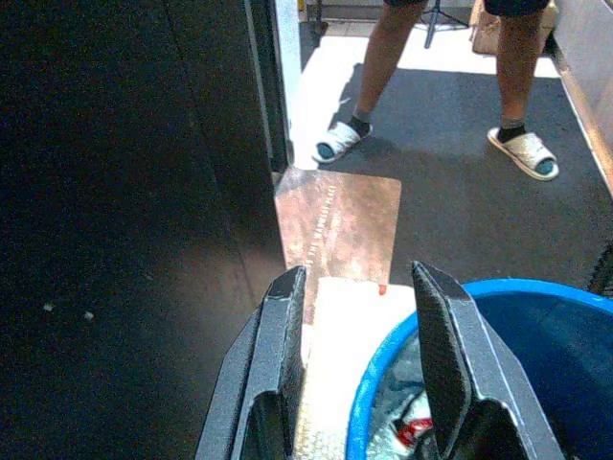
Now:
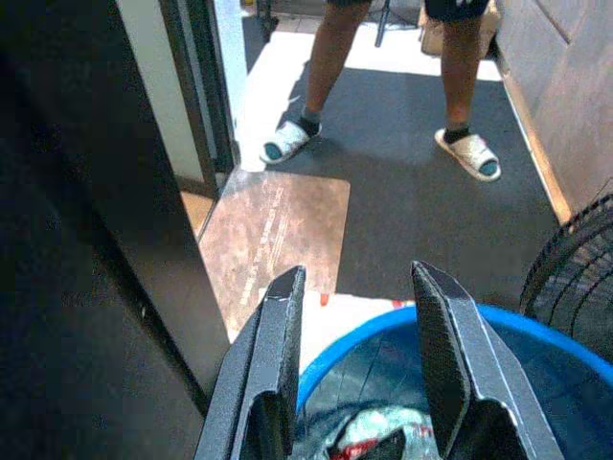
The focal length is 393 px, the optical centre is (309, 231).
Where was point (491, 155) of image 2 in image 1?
[548, 154]
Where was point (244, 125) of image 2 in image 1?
[297, 125]
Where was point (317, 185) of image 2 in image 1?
[369, 183]
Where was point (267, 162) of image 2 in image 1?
[320, 161]
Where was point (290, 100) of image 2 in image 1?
[341, 101]
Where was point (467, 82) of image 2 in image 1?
[524, 80]
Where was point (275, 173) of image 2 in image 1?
[328, 172]
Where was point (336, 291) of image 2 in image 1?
[391, 284]
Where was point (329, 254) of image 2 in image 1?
[382, 250]
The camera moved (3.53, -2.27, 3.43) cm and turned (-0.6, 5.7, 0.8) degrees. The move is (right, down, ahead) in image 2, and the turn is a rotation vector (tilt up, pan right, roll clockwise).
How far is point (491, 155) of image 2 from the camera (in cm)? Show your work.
In image 1: (548, 154)
Lens distortion: small
Corrected for the turn = (548, 154) rotated by (0.6, -5.7, -0.8) degrees = (497, 151)
Disparity in x = 497 - 491 = 6 px, too small to triangulate
Depth by eye ≈ 121.0 cm
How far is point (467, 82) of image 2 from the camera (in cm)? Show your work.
In image 1: (524, 80)
Lens distortion: small
Corrected for the turn = (524, 80) rotated by (0.6, -5.7, -0.8) degrees = (474, 80)
Disparity in x = 474 - 467 = 7 px, too small to triangulate
Depth by eye ≈ 113.5 cm
